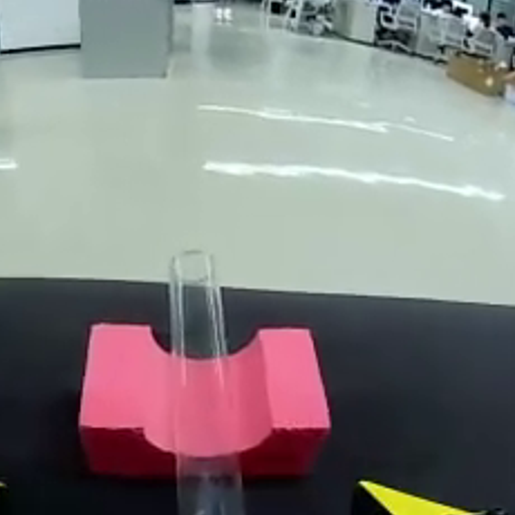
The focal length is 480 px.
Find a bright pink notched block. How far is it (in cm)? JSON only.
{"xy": [272, 419], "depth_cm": 14.7}
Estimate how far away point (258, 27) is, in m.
5.049
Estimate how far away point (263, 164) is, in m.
2.301
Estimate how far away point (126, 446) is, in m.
0.150
